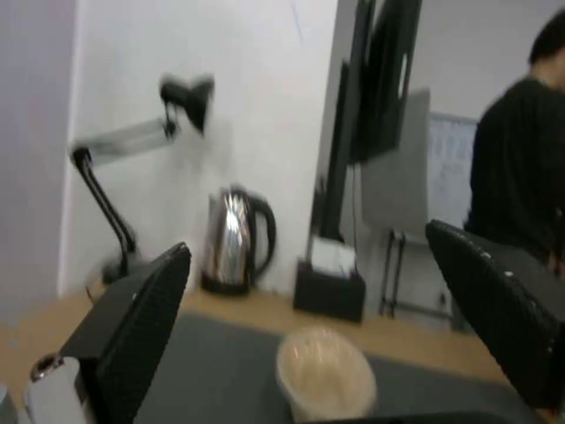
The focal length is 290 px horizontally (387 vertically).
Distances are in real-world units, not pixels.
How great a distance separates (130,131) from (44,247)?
39.5 centimetres

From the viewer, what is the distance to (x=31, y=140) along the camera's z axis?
84.3cm

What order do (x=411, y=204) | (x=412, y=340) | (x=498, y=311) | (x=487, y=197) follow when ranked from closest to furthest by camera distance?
1. (x=498, y=311)
2. (x=412, y=340)
3. (x=487, y=197)
4. (x=411, y=204)

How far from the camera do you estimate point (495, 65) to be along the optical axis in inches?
105.06

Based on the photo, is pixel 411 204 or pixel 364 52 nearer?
pixel 364 52

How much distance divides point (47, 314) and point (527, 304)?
71.3cm

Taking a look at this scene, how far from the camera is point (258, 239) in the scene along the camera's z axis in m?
0.917

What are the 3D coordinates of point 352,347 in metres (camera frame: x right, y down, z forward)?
(0.127, 0.178, 0.513)

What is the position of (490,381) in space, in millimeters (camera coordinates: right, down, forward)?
(477, 286, 650)

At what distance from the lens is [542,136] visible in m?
1.032

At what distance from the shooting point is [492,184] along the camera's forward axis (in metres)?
1.195

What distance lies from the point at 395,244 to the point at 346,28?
1.691m

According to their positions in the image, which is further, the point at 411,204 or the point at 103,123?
the point at 411,204

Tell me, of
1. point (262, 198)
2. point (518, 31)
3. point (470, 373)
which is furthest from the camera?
point (518, 31)

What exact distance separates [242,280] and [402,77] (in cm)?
62.1

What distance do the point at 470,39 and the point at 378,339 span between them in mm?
2883

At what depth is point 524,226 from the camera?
111.6 centimetres

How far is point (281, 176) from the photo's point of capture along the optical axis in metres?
0.903

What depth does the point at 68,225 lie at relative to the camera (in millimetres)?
977

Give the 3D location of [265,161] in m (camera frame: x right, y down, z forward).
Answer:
(-0.052, -0.126, 0.905)

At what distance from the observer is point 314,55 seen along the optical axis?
0.869 metres

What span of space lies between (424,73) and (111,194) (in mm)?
2817

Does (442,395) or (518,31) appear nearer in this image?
(442,395)
